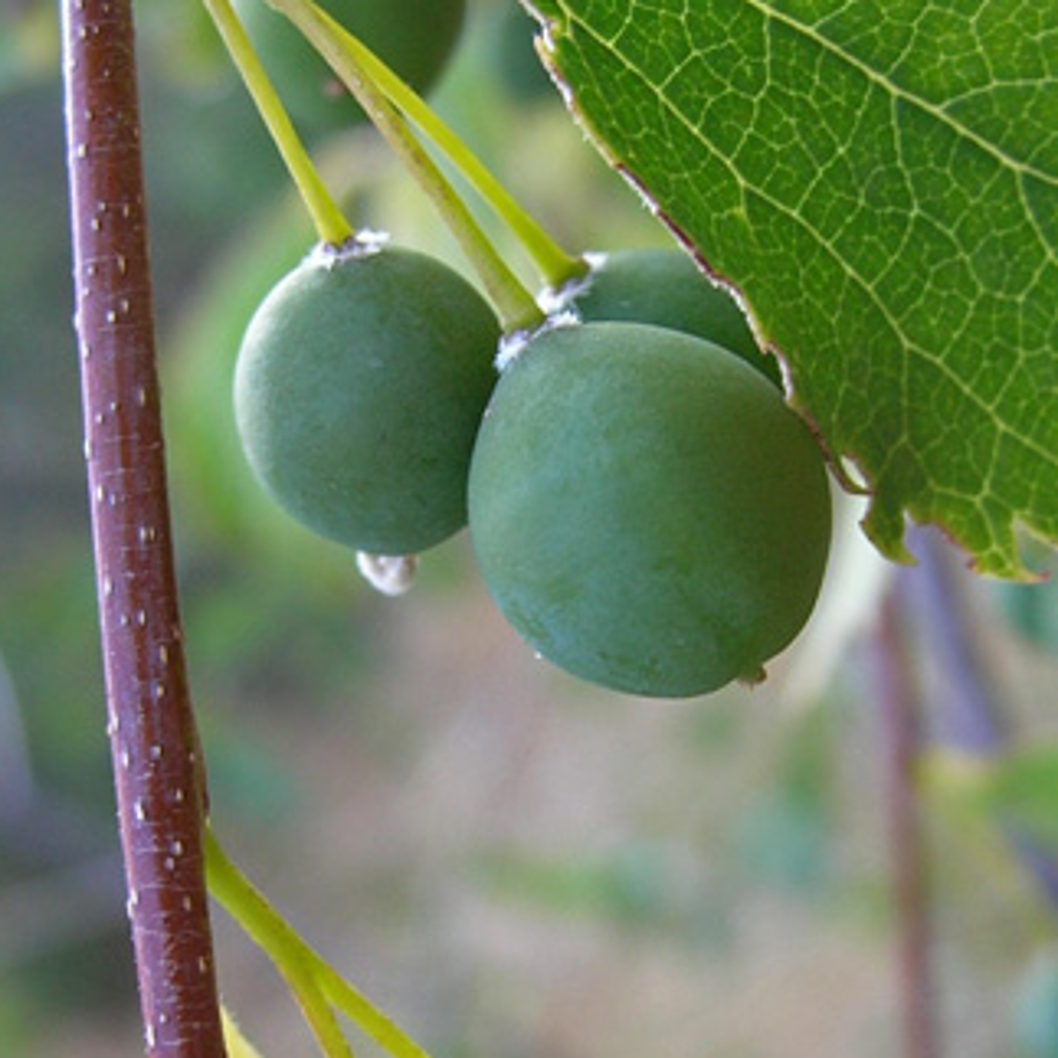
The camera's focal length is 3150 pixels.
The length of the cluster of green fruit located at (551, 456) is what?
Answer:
around 15mm
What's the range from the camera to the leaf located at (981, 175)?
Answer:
around 80mm
